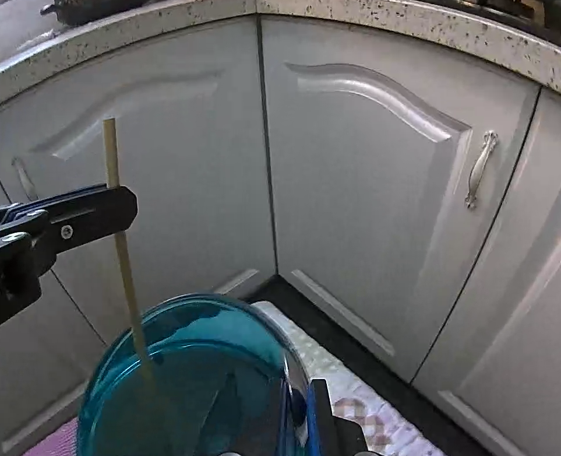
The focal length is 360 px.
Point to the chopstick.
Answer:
(126, 272)

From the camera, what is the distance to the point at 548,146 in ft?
0.981

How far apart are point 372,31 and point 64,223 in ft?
1.420

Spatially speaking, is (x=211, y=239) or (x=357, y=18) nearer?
(x=357, y=18)

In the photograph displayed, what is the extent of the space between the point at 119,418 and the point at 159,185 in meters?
0.496

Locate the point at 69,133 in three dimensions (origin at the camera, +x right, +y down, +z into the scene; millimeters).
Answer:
(-299, -149, 442)

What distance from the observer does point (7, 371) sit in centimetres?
49.7

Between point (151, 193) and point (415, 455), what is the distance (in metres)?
0.556

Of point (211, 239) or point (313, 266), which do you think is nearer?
point (211, 239)

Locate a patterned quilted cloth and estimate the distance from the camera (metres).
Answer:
(382, 411), 0.251 metres

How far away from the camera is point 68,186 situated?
47.9 centimetres

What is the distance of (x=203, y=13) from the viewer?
1.518 feet

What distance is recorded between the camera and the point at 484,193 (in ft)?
1.291

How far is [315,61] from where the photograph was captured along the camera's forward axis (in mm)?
514

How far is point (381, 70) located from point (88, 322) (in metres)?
0.661

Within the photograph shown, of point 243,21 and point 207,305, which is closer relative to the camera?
point 207,305

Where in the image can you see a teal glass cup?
(184,388)

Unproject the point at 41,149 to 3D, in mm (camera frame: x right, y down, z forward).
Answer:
(-333, -128, 420)

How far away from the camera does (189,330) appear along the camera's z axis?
17.6cm

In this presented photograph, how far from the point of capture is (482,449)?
581 mm
